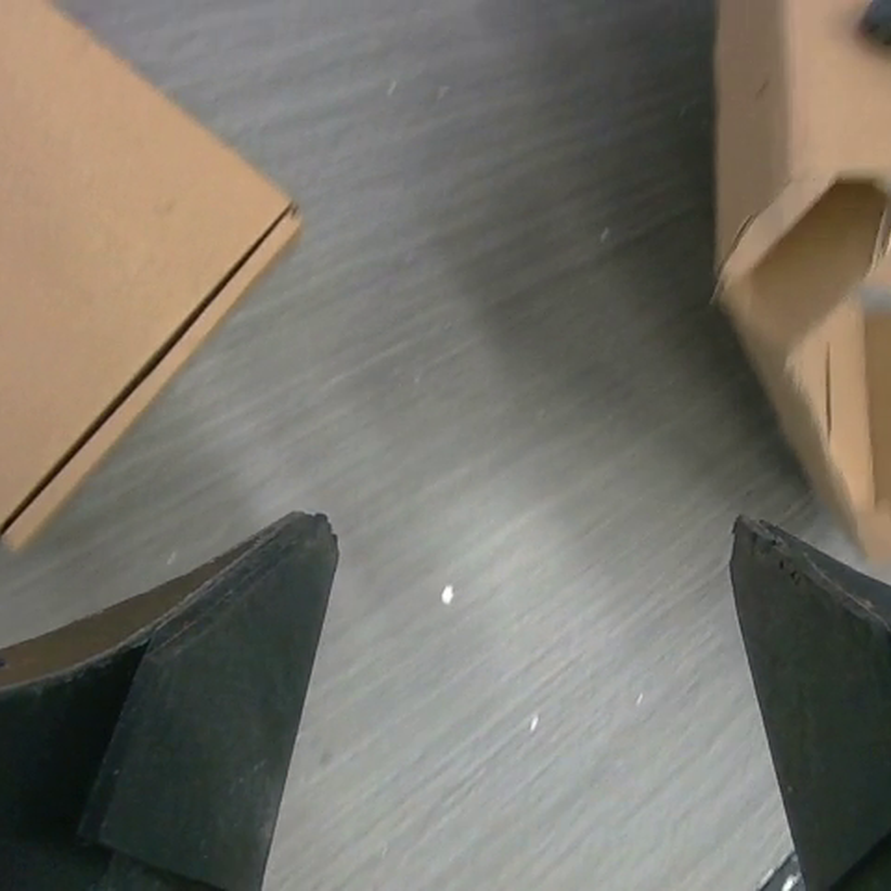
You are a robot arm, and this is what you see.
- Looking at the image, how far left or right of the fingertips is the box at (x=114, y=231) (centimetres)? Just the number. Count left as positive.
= 12.4
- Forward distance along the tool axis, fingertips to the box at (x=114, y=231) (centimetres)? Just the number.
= 10.6
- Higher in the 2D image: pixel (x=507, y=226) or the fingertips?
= pixel (x=507, y=226)
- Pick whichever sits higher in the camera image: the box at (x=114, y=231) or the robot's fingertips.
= the box at (x=114, y=231)
